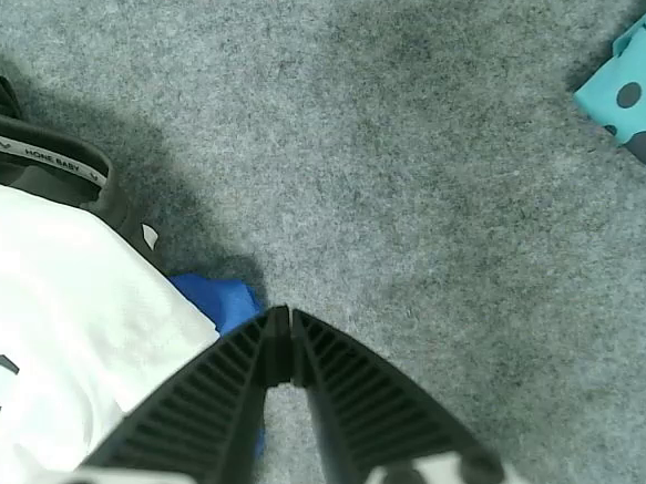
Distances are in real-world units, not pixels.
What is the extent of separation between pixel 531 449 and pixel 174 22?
0.924ft

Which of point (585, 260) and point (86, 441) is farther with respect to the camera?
point (585, 260)

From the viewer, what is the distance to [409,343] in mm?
259

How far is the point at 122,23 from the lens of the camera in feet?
0.80

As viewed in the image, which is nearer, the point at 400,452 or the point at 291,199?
the point at 400,452

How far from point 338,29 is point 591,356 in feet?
0.68

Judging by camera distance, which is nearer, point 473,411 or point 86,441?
point 86,441

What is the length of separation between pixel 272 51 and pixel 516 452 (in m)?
0.24

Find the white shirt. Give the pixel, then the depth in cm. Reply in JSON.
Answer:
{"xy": [68, 289], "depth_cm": 18.1}

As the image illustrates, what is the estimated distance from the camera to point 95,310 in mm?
182

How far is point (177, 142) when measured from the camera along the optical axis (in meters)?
0.25

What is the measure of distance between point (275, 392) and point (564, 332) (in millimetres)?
151

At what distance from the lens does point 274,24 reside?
242 mm

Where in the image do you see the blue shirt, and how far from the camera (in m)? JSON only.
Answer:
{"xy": [216, 298], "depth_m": 0.233}

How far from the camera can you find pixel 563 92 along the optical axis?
239 millimetres

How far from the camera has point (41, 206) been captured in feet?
0.62

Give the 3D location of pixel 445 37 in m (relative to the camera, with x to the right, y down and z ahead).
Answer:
(0.059, -0.098, 0.239)

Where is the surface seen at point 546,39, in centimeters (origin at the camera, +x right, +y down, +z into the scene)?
(10.6, -9.6, 23.7)

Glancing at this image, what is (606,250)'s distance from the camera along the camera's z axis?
0.815 feet
